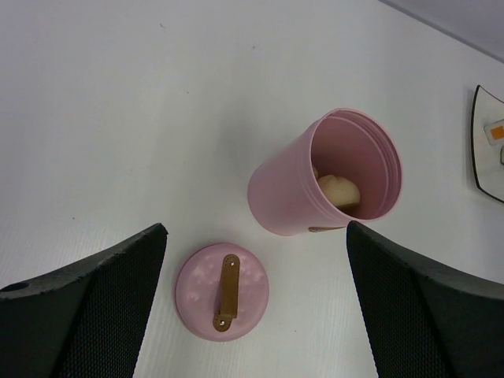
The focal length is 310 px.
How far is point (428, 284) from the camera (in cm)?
7.7
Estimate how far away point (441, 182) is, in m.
0.522
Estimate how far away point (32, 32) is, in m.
0.348
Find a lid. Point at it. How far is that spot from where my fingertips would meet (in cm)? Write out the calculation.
Where the fingertips would meet: at (252, 229), depth ≈ 14.9 cm
Lid: at (222, 291), depth ≈ 33.2 cm
Forward = object depth − fingertip depth = 33.2 − 14.9 = 18.3 cm
Right of the fingertips ≈ -3.5 cm
Down from the fingertips ≈ 9.1 cm
Distance = √(forward² + right² + down²) = √(18.3² + (-3.5)² + 9.1²) = 20.7 cm
